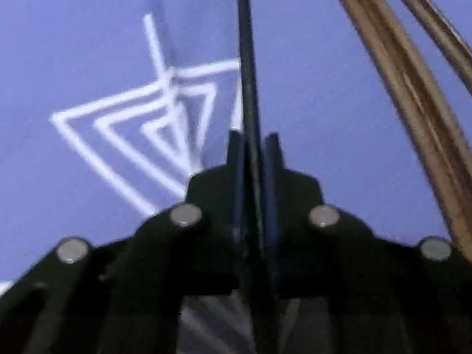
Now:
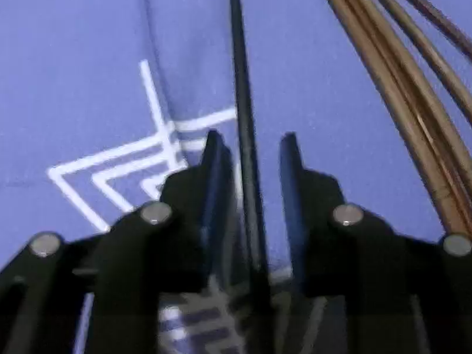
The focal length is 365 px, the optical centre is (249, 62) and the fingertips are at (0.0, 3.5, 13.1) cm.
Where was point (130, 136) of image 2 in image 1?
[132, 84]
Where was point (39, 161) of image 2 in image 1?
[42, 109]
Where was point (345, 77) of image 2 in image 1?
[337, 39]
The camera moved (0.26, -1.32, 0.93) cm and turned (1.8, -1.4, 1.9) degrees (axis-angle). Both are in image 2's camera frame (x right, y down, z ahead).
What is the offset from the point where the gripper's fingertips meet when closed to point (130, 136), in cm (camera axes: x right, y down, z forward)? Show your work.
Match in image 1: (132, 84)
Lens distortion: too large to triangulate
Estimated depth ≈ 13.1 cm
Right of the camera ≈ -4.5 cm
Down from the camera ≈ 2.8 cm
Offset = (right, down, depth) − fingertips = (-4.5, 2.8, 13.1) − (0.0, 3.5, 13.1) = (-4.5, -0.7, 0.0) cm
Between the fingers? maybe
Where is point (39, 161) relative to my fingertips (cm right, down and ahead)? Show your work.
Match in image 1: (42, 109)
Lens distortion: too large to triangulate
Estimated depth ≈ 12.3 cm
Right of the camera ≈ -8.3 cm
Down from the camera ≈ 3.9 cm
Offset = (right, down, depth) − fingertips = (-8.3, 3.9, 12.3) − (0.0, 3.5, 13.1) = (-8.3, 0.4, -0.8) cm
Between the fingers? no
